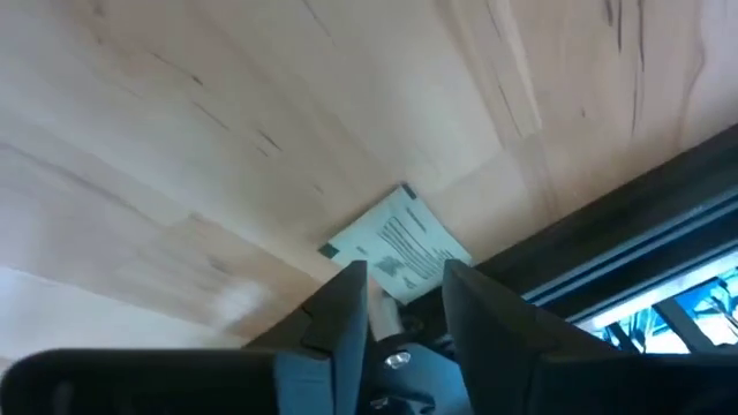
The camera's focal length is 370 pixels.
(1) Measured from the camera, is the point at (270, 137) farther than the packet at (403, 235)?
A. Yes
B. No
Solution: B
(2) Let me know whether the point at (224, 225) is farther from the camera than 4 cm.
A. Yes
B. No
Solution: A
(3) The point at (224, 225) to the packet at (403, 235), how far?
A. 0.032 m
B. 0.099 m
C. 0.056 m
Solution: C
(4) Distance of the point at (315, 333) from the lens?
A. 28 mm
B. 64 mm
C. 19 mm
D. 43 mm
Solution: B
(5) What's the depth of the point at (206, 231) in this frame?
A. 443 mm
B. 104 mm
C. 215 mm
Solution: B
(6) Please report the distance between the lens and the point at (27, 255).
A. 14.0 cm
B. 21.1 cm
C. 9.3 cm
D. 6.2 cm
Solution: C
